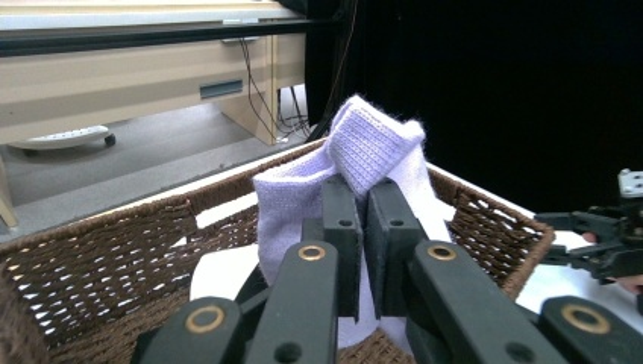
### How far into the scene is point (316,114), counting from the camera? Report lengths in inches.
about 66.9in

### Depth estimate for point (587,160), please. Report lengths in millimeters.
about 981mm

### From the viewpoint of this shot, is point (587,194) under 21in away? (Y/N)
N

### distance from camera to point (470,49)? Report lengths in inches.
about 45.5in

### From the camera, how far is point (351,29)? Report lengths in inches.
about 55.6in

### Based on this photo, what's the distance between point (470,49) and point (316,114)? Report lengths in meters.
about 0.787m

